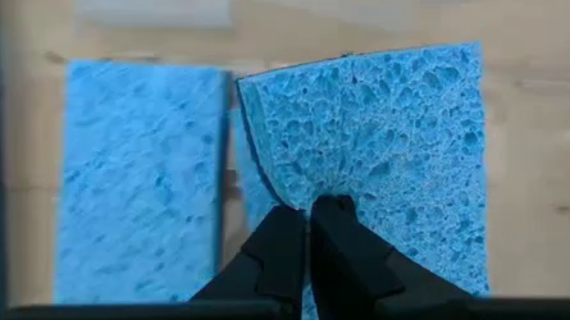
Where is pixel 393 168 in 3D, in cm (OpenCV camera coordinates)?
(2.7, 0.2, 10.5)

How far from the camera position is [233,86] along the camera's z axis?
14.2 cm

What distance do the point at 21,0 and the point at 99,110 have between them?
0.057m

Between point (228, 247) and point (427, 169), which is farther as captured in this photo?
point (228, 247)

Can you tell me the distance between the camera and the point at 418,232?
108 millimetres

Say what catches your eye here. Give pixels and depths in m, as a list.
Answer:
- blue sponge (384, 147): 0.103 m

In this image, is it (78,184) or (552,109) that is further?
(552,109)

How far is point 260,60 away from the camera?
6.07 inches

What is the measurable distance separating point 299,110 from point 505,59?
106 mm

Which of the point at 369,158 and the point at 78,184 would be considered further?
the point at 78,184

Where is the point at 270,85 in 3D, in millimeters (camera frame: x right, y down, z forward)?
(-3, -17, 96)

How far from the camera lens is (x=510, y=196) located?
16.5cm

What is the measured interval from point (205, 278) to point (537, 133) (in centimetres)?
13.5

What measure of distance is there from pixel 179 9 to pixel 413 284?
130 mm

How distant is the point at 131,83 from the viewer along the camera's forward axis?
0.139 metres

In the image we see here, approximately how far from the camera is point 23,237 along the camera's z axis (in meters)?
0.157

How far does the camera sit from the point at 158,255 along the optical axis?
144 millimetres

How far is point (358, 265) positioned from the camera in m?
0.070
